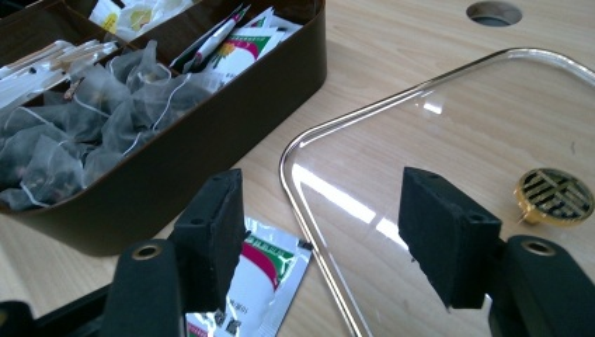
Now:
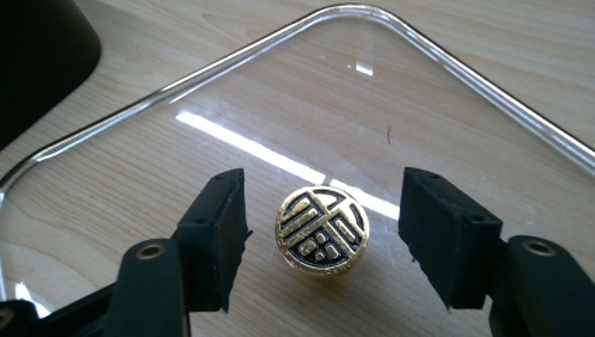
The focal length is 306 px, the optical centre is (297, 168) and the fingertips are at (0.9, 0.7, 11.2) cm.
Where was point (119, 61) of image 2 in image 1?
[341, 77]
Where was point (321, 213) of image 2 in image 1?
[552, 186]
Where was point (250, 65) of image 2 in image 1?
[445, 88]
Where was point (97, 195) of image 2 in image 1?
[350, 165]
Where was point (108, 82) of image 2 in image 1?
[337, 91]
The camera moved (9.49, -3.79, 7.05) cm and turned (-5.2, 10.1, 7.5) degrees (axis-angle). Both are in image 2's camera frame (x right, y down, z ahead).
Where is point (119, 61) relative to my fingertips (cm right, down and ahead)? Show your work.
Match in image 1: (341, 77)
Lens distortion: small
Without the rotation = (341, 77) rotated by (5.2, -10.1, -7.5) degrees = (273, 45)
Shift in x = 273 - 119 = 154 px
Pixels from centre = 273 - 297 = -24 px
Depth = (focal length * move right - pixels from centre * move ahead) / shift = (306 * 9.49 - (-24) * 7.05) / 154 = (2903.94 - (-169.2)) / 154 = 3073.14 / 154 = 20.0 cm
Right of the camera = (x - centre x) * depth / focal length = (119 - 297) * 20.0 / 306 = -11.6 cm
Down from the camera = (y - centre y) * depth / focal length = (61 - 168) * 20.0 / 306 = -7.0 cm
Offset = (right, down, depth) - fingertips = (-11.6, -7.0, 20.0) - (0.9, 0.7, 11.2) = (-12.5, -7.7, 8.8) cm
If I closed now, would that point be between the fingertips? no
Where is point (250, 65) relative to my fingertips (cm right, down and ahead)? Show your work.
Match in image 1: (445, 88)
Lens distortion: small
Without the rotation = (445, 88) rotated by (5.2, -10.1, -7.5) degrees = (374, 49)
Shift in x = 374 - 250 = 124 px
Pixels from centre = 374 - 297 = 77 px
Depth = (focal length * move right - pixels from centre * move ahead) / shift = (306 * 9.49 - 77 * 7.05) / 124 = (2903.94 - 542.85) / 124 = 2361.09 / 124 = 19.0 cm
Right of the camera = (x - centre x) * depth / focal length = (250 - 297) * 19.0 / 306 = -2.9 cm
Down from the camera = (y - centre y) * depth / focal length = (65 - 168) * 19.0 / 306 = -6.4 cm
Offset = (right, down, depth) - fingertips = (-2.9, -6.4, 19.0) - (0.9, 0.7, 11.2) = (-3.8, -7.1, 7.8) cm
If I closed now, would that point be between the fingertips? no
